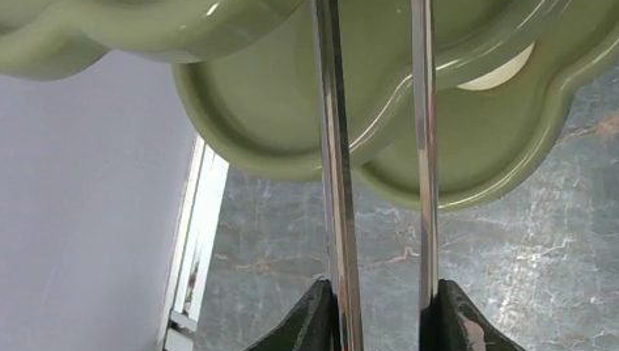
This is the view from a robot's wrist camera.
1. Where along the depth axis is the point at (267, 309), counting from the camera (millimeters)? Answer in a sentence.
The point at (267, 309) has a depth from the camera of 447 millimeters.
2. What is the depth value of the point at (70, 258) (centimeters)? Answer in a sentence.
The depth of the point at (70, 258) is 47.8 centimeters.
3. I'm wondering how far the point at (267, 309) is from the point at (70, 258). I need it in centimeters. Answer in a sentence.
The actual distance between the point at (70, 258) and the point at (267, 309) is close to 16.4 centimeters.
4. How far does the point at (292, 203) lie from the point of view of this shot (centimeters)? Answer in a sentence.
The point at (292, 203) has a depth from the camera of 43.3 centimeters.
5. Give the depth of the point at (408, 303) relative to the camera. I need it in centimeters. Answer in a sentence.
The range from the camera to the point at (408, 303) is 38.1 centimeters.
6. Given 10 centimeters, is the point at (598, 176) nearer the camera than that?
No.
